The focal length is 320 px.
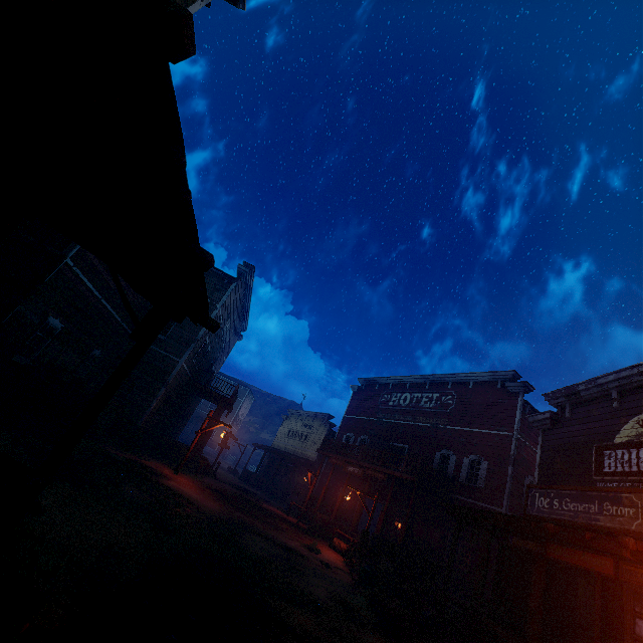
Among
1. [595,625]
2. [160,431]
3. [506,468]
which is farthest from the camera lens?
[160,431]

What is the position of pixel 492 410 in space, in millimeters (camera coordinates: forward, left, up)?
(19672, -10481, -5441)

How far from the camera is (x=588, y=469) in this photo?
1008cm

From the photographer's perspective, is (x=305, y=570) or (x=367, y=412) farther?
(x=367, y=412)

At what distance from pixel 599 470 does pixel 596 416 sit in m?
1.79

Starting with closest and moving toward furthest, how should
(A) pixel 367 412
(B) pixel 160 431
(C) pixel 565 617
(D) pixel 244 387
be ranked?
(C) pixel 565 617
(B) pixel 160 431
(A) pixel 367 412
(D) pixel 244 387

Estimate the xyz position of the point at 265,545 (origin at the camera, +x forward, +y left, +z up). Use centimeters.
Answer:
(1058, 183, -736)

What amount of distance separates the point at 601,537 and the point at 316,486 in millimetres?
24131

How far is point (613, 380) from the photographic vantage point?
10.2 meters

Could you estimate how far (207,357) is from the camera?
23812 mm

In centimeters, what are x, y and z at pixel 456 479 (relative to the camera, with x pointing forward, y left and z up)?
(1889, -794, -930)

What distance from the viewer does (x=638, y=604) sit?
753cm

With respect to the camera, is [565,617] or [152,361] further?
[152,361]

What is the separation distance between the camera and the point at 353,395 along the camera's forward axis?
104 feet

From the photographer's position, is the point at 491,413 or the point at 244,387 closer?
the point at 491,413

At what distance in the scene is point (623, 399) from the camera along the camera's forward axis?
9922 mm

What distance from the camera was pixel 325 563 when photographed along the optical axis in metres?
11.9

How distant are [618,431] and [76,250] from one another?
18.1 meters

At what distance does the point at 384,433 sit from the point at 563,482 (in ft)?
50.6

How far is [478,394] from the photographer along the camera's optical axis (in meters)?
21.1

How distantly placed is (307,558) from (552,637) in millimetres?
7467

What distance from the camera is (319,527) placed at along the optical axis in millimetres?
19688

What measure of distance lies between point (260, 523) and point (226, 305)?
42.6 ft
